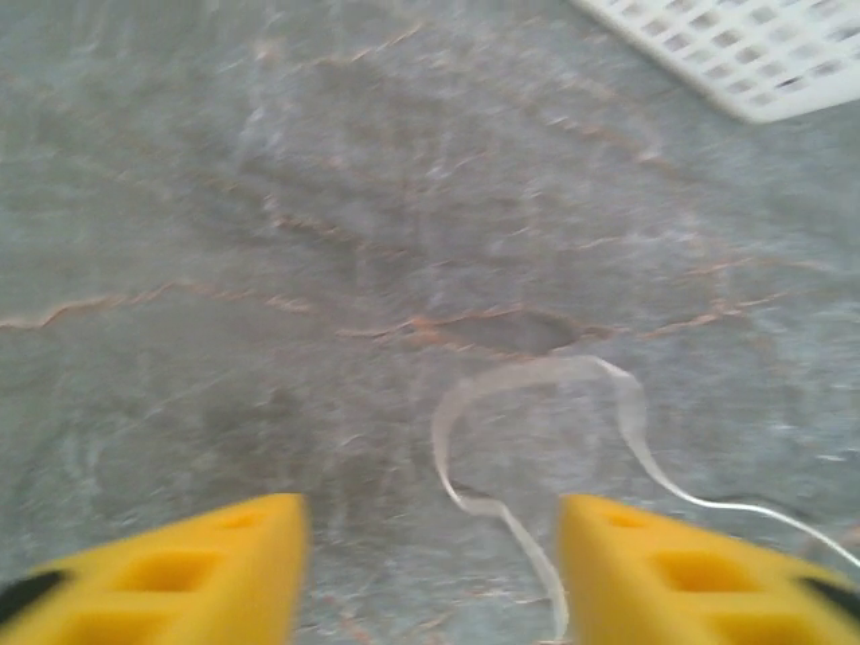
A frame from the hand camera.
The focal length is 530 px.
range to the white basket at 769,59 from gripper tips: 201 mm
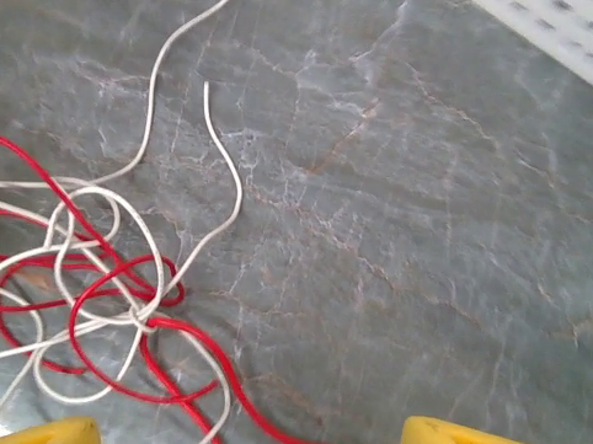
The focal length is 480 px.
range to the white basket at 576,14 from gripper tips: 165 mm
